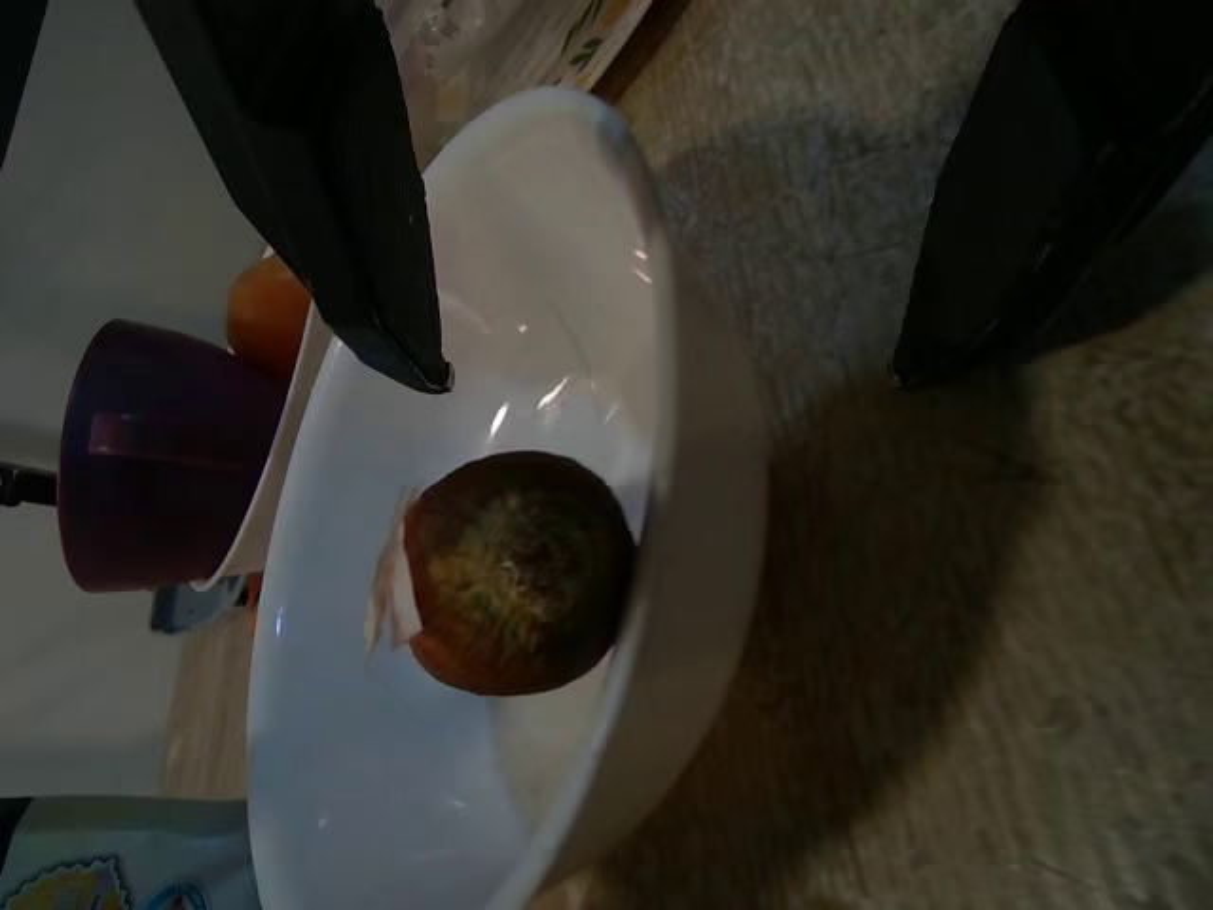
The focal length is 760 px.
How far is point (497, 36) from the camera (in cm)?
22.4
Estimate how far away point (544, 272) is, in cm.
16.1
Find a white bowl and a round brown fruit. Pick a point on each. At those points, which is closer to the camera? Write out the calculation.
White bowl: pixel (446, 778), depth ≈ 16.0 cm
Round brown fruit: pixel (514, 573), depth ≈ 7.7 cm
Compare the depths: 7.7 < 16.0
Answer: round brown fruit
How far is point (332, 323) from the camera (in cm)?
9.0
